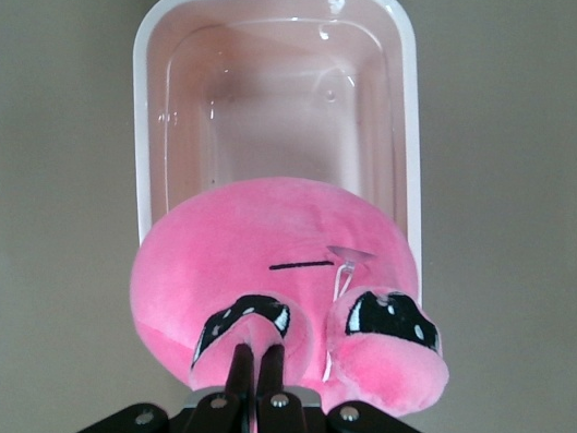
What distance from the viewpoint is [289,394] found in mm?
120

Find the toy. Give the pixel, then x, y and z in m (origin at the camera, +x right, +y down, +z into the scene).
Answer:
(264, 247), at (-0.013, 0.016, 0.225)

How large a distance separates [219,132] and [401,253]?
32.1cm

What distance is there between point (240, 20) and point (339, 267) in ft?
0.935

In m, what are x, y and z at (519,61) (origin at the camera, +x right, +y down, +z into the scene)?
(0.265, -0.177, 0.479)

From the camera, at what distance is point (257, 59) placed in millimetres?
470

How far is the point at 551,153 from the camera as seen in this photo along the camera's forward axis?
19.01 inches

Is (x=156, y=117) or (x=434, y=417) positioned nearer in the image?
(x=156, y=117)

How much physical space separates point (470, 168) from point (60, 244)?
1.614ft

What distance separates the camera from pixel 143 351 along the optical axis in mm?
504

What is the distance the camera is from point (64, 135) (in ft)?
1.623

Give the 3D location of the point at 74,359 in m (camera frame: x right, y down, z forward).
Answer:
(-0.259, 0.173, 0.508)

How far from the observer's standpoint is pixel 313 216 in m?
0.234

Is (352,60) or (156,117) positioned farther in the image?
(352,60)

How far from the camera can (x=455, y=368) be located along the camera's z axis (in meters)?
0.498

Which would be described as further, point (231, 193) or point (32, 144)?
point (32, 144)

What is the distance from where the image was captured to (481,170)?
0.486m

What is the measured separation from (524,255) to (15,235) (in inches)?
23.75
